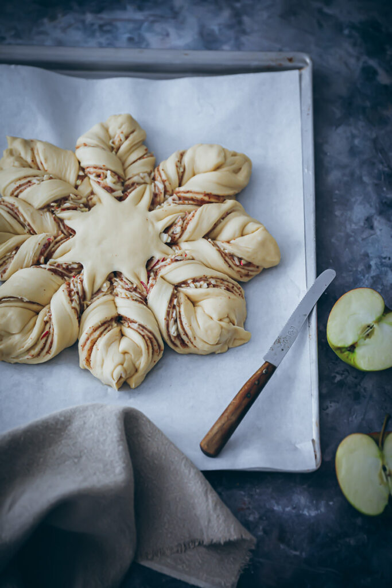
The real-world distance between the wooden knife handle seen at (235, 411) and the serrated knife seen at (265, 370) is approximately 51 mm.
The spot at pixel (101, 269) and the spot at pixel (139, 292) are 46 mm apart.
The distance from the spot at pixel (232, 98) to the spot at pixel (225, 313) is 288 mm.
The distance from the camera to the serrated knife comes out to 655 mm.
In this photo, of the wooden knife handle and the spot at pixel (232, 98), the one closer to the camera is the wooden knife handle.
